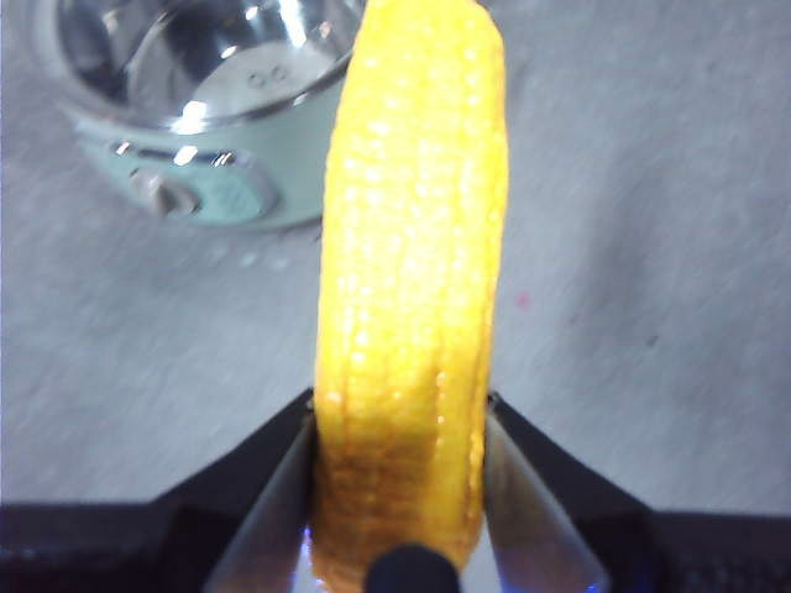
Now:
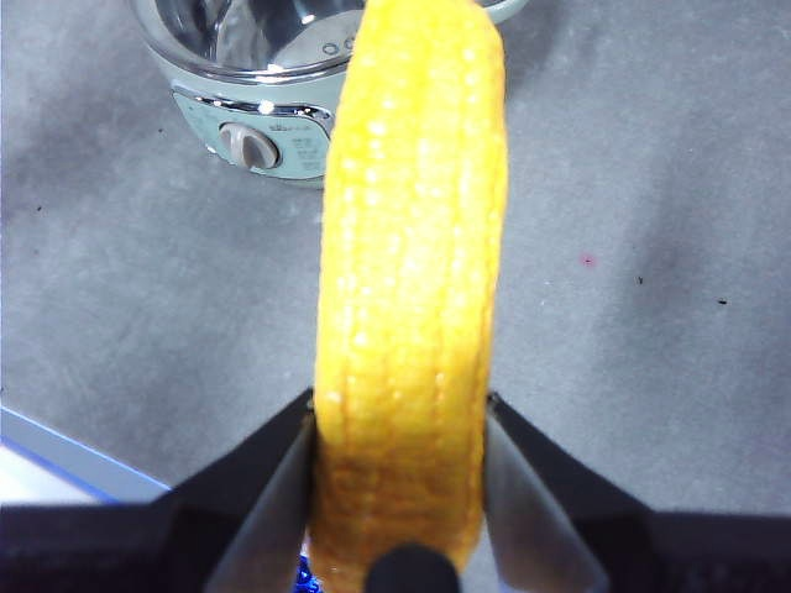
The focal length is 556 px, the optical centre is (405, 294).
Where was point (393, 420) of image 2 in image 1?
moved
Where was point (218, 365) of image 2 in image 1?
[139, 420]
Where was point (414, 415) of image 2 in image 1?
moved
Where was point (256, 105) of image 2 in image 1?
[173, 153]
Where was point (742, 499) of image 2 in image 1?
hidden
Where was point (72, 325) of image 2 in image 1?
out of view
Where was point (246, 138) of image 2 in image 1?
[162, 186]
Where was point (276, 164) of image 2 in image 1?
[195, 211]
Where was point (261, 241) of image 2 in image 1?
[184, 285]
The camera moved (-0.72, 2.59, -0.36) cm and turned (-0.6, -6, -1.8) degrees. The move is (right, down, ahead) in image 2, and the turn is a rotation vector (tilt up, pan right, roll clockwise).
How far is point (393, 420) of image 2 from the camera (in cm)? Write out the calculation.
Same point in image 1: it moved, so can't triangulate
Estimated depth ~ 10.8 cm
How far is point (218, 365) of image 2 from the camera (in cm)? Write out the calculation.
Same point in image 1: (139, 420)
Lens distortion: small
Without the rotation = (139, 420) rotated by (0.6, 6, 1.8) degrees = (204, 401)
Shift in y = 401 - 365 = 36 px
Pixels from centre = 401 - 294 = 107 px
Depth = (focal length * move down - pixels from centre * move ahead) / shift = (556 * 2.59 - 107 * (-0.36)) / 36 = (1440.04 - (-38.52)) / 36 = 1478.56 / 36 = 41.1 cm
